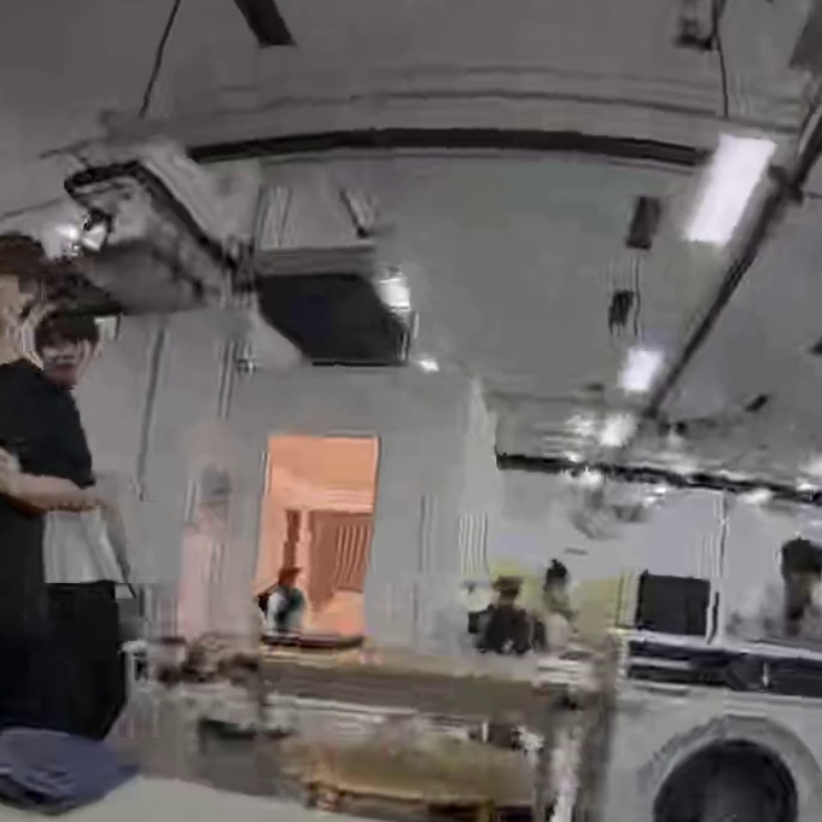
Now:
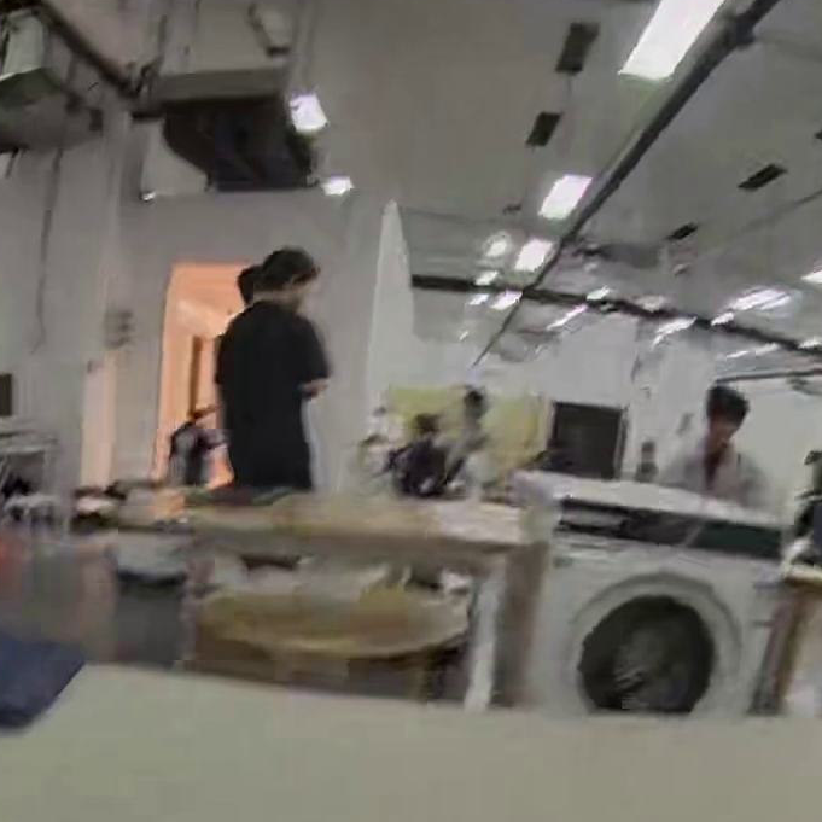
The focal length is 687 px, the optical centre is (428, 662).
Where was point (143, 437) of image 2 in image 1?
[238, 599]
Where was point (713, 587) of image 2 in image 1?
[792, 729]
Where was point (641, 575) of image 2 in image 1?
[717, 719]
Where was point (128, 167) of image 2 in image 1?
[228, 336]
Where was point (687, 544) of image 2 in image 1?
[764, 687]
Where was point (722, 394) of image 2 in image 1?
[799, 545]
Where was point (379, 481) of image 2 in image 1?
[461, 641]
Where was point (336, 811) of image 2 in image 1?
out of view
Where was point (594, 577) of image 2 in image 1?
[669, 722]
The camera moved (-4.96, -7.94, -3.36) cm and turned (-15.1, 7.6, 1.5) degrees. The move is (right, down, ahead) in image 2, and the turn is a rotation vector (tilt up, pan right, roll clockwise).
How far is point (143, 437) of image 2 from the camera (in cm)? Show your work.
In image 1: (238, 599)
Lens distortion: too large to triangulate
Depth by eye ~ 602.7 cm
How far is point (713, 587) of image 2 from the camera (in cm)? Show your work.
In image 1: (792, 729)
Lens distortion: too large to triangulate
Depth by eye ~ 152.6 cm
